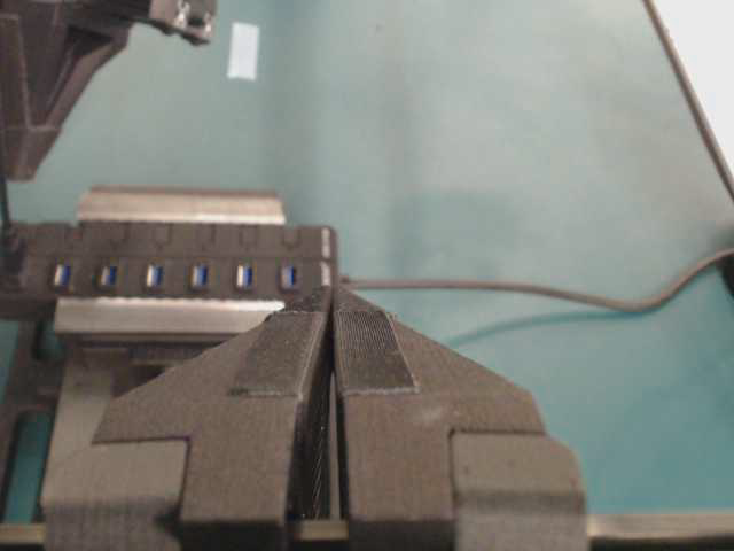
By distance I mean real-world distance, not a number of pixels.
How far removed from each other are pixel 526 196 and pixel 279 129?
0.543 feet

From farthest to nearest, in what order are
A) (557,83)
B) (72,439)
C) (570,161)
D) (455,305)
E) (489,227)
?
(557,83) → (570,161) → (489,227) → (455,305) → (72,439)

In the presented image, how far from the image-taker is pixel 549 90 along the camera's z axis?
0.524m

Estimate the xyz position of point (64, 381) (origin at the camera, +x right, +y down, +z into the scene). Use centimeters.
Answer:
(-13.3, 5.1, 33.6)

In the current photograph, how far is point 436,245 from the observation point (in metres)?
0.434

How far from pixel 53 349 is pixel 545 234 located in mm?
288

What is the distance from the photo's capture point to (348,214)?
0.441 m

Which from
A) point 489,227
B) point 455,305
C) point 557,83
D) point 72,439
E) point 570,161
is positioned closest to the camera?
point 72,439

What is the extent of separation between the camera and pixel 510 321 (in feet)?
1.339

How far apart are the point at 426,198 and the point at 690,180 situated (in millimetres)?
184

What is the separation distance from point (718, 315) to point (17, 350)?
0.386 meters

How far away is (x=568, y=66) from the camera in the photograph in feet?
1.780

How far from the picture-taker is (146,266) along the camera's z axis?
34.1 centimetres

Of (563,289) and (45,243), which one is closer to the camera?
(45,243)

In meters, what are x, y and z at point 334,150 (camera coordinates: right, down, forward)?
(-0.012, -0.077, 0.470)

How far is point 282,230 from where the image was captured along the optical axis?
0.360 metres

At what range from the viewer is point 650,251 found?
1.468 feet

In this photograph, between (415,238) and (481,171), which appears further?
(481,171)

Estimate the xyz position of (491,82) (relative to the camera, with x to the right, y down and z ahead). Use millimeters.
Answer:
(99, -136, 523)

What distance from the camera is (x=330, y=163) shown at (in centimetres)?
46.3

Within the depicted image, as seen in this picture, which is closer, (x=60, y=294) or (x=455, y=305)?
(x=60, y=294)

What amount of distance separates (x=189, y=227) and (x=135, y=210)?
0.099 feet
